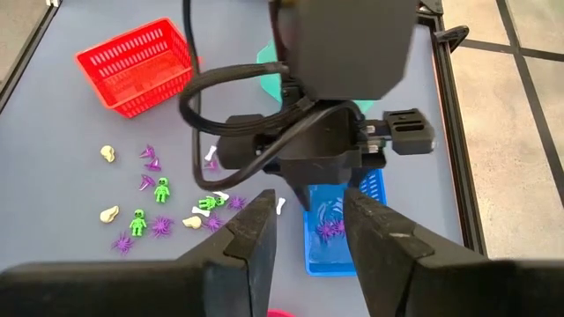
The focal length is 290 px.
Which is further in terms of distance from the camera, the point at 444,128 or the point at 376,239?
the point at 444,128

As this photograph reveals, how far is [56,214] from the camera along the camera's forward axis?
0.383m

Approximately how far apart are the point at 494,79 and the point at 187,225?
6.614 feet

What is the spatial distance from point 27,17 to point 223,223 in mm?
537

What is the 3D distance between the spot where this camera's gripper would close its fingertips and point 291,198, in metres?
0.323

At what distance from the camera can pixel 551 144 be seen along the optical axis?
5.135 ft

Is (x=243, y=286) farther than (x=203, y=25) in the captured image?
No

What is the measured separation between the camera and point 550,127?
1.613m

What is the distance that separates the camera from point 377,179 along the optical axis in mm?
403

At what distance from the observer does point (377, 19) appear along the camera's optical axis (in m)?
0.125

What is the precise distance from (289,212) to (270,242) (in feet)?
1.122

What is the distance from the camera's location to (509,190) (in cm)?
142.1

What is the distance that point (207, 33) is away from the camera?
53.5cm

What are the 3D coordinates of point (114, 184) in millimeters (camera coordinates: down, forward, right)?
(39, 407, -237)

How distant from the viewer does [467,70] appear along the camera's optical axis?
1.723 meters

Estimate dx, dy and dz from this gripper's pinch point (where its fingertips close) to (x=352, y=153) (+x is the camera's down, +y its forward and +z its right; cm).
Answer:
(-2.1, 7.4, 3.5)

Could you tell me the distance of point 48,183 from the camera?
15.64 inches

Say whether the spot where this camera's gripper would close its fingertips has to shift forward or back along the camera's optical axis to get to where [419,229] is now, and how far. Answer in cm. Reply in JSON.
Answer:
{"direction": "back", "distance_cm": 3.7}

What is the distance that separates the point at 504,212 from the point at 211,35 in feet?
5.084

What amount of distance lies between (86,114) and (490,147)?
177.2 cm

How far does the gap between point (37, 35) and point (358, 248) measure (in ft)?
2.105

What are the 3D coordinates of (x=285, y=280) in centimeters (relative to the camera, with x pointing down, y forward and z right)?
(16.6, 38.5, 0.7)

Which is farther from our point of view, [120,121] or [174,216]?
[120,121]

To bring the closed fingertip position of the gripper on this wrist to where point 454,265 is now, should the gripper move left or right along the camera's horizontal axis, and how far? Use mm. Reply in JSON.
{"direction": "right", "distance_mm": 23}

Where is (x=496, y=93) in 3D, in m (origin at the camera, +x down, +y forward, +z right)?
(-0.372, 1.670, 1.265)

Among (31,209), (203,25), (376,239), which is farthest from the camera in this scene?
(203,25)

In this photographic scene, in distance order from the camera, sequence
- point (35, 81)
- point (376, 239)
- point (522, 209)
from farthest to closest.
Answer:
point (522, 209)
point (35, 81)
point (376, 239)
